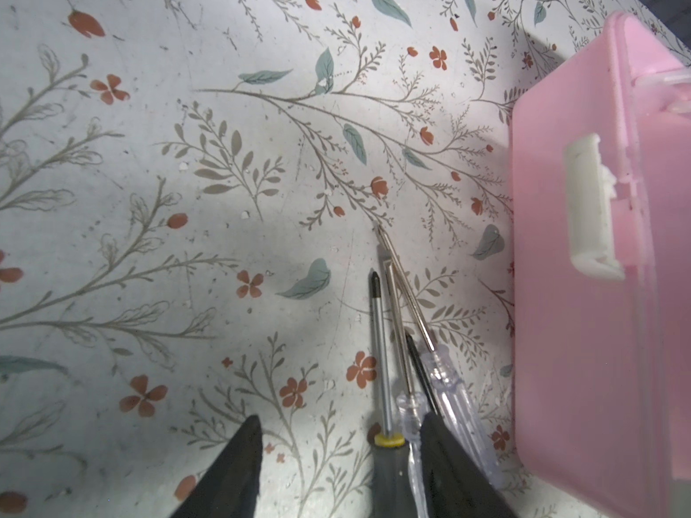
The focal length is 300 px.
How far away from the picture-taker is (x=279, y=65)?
15.6 cm

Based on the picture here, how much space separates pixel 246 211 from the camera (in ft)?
0.450

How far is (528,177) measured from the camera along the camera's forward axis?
0.208 metres

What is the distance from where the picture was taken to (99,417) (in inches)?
4.09

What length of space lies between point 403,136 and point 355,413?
0.493ft

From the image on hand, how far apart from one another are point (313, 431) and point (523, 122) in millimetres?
238

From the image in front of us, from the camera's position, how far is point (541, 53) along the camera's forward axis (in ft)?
0.890

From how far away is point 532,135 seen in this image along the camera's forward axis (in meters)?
0.211

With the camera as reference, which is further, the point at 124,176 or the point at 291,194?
the point at 291,194

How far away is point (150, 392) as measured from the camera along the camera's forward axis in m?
0.111

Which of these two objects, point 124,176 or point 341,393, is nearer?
point 124,176

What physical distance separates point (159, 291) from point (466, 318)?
0.165 m

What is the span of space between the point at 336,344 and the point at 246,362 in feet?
0.141

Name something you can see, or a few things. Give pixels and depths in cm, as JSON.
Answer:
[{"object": "black-and-yellow rubber-handled screwdriver", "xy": [387, 473], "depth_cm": 13.3}]

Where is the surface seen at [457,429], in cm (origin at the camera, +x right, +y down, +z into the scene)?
(6.1, 8.7, 16.3)

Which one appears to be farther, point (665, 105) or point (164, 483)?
point (665, 105)

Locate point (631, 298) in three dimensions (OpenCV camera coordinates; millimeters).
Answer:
(134, 18, 142)

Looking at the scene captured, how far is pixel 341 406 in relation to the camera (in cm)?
14.3
